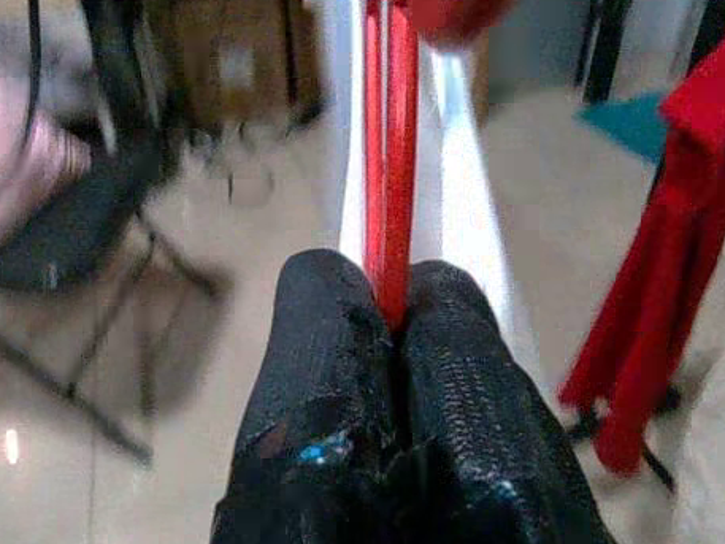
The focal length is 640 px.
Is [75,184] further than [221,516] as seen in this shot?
Yes

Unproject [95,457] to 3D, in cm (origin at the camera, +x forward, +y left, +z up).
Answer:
(109.2, 45.7, -31.7)

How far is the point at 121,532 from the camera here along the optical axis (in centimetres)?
96.4

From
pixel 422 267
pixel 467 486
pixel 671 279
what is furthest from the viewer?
pixel 671 279

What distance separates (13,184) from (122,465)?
494 mm

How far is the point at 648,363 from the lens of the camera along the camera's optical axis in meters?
0.781

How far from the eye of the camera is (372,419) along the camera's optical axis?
6.2cm

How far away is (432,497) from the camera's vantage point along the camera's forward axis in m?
0.062

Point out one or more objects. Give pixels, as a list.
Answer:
- red hanger (392, 114)

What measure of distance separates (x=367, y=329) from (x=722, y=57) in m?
0.530

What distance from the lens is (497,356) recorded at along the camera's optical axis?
0.231ft

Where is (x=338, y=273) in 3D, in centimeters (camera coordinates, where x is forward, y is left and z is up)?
(8.0, 0.3, 0.0)

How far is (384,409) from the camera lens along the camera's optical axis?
0.214 feet

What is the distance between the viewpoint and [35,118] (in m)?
0.875

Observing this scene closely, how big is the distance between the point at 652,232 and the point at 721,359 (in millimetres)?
212

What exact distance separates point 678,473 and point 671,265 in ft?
0.722

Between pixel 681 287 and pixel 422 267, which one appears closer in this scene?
pixel 422 267

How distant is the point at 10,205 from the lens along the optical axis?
2.789ft
